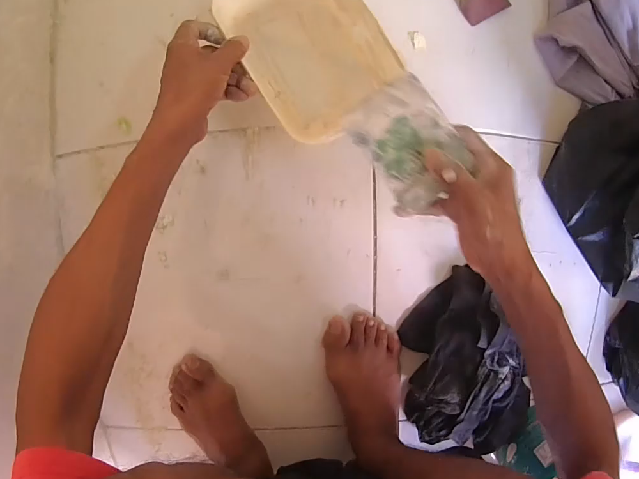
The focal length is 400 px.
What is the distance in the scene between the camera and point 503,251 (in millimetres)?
297

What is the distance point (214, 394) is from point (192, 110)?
0.345 m

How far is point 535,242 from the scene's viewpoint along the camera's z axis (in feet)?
1.629

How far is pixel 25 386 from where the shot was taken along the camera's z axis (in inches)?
7.31

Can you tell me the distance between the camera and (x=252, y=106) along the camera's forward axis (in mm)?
436

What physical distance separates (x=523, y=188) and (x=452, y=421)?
13.45 inches

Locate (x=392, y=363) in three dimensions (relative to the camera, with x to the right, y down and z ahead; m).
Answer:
(0.097, 0.157, 0.487)

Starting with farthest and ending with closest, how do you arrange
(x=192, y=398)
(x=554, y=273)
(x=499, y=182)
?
1. (x=554, y=273)
2. (x=192, y=398)
3. (x=499, y=182)

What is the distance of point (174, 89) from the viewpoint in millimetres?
284

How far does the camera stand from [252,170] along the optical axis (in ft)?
1.455

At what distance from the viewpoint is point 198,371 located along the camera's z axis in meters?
0.456

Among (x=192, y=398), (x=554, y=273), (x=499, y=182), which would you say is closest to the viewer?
(x=499, y=182)

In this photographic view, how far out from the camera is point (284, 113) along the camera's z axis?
0.437m

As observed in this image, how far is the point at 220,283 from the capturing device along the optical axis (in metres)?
0.464

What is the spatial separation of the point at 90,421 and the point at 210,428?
0.258 metres

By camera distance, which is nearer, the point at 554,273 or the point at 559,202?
the point at 559,202

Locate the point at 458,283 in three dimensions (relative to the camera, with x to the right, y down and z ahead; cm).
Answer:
(17.5, 5.0, 47.1)

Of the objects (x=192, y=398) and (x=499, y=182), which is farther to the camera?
(x=192, y=398)

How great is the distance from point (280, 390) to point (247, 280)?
0.157m

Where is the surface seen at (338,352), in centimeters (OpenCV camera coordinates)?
(2.4, 13.6, 46.5)

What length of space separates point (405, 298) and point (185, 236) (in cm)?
28.2

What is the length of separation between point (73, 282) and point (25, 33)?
1.136 ft
